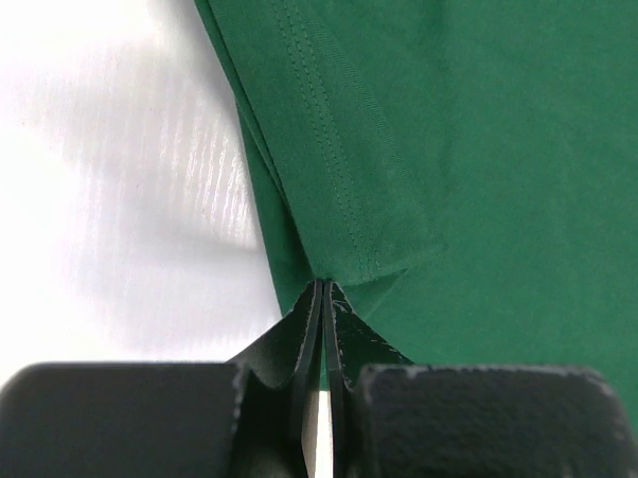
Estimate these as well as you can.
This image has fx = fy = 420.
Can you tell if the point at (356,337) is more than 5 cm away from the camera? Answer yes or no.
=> yes
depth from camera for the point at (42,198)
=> Looks like 14.1 cm.
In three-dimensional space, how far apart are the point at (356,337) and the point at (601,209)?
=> I'd say 16.4 cm.
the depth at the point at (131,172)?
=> I'd estimate 14.7 cm.
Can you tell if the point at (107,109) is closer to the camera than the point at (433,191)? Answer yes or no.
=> yes
